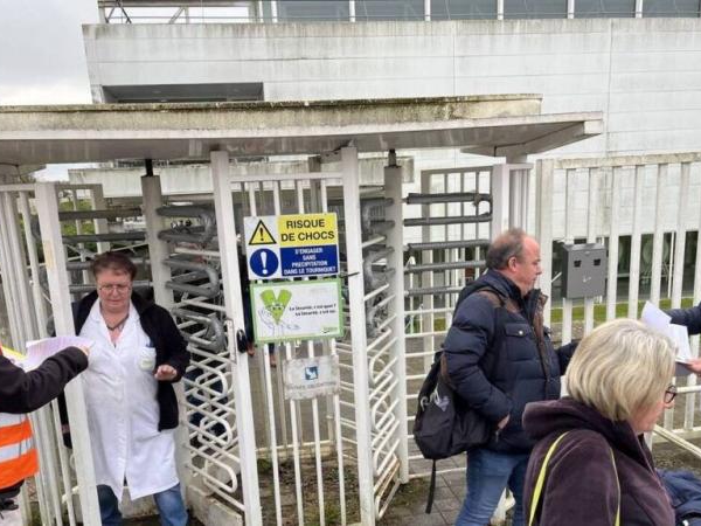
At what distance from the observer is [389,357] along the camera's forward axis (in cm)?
344

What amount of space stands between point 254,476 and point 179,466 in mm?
721

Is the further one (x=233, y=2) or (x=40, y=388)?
(x=233, y=2)

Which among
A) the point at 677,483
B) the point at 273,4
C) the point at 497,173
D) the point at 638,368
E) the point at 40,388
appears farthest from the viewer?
the point at 273,4

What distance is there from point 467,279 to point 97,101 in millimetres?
12343

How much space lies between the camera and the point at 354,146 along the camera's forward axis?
2.57 metres

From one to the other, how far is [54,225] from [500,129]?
217 centimetres

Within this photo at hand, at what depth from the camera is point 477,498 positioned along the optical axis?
7.91 ft

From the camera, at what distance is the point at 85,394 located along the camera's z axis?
253cm

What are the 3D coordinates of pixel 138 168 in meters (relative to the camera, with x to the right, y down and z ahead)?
(-4.29, -1.90, 10.24)

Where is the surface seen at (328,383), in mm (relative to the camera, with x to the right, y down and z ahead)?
(-118, 665, 2773)

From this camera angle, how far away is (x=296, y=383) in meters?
2.73

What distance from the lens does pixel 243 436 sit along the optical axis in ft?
8.80

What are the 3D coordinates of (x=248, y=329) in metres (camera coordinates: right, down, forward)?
(-0.60, 0.39, 2.99)

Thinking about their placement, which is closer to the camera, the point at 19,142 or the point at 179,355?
the point at 19,142

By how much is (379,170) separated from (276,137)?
374 centimetres

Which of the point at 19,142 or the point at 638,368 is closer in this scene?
the point at 638,368

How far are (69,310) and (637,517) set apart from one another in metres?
2.44

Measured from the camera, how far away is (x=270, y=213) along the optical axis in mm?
3490

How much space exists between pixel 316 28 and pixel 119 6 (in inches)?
199

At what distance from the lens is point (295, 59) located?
517 inches

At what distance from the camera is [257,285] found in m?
2.54

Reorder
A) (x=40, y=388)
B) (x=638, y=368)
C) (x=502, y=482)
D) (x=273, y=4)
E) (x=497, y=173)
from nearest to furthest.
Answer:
(x=638, y=368), (x=40, y=388), (x=502, y=482), (x=497, y=173), (x=273, y=4)
